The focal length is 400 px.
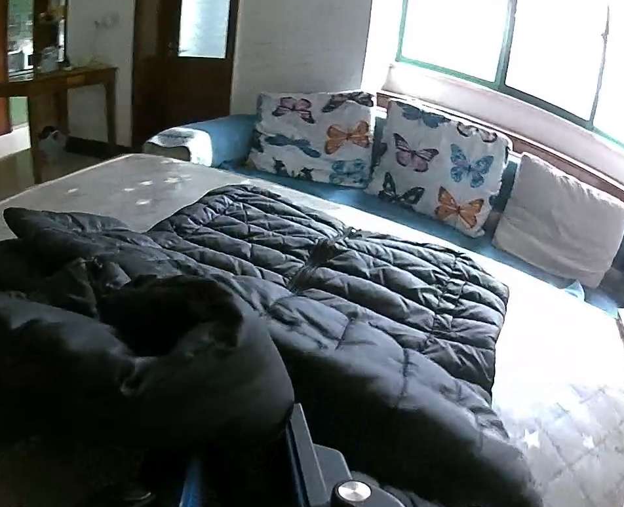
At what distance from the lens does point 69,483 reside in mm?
176

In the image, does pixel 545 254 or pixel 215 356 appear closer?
pixel 215 356

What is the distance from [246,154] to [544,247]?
4.397 ft

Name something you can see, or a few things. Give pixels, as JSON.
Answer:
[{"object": "bed", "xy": [600, 443]}]

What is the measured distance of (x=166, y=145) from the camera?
1.399 metres

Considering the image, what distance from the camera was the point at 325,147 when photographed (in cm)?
168.9

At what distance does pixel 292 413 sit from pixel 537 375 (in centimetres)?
37.5

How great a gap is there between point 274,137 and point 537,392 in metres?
1.575

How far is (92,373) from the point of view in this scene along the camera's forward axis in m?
0.073

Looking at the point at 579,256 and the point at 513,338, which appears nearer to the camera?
the point at 513,338

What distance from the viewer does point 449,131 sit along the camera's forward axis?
153.1 cm

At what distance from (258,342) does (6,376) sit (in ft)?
0.205

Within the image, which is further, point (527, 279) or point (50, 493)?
point (527, 279)

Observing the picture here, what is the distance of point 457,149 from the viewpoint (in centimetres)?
152.8

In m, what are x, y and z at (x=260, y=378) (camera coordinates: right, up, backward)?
(-0.011, -0.028, -0.087)

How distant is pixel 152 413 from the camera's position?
7.2cm

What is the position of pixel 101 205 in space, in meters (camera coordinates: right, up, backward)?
(-0.307, 0.079, -0.543)

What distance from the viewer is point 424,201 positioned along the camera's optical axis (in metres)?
1.599
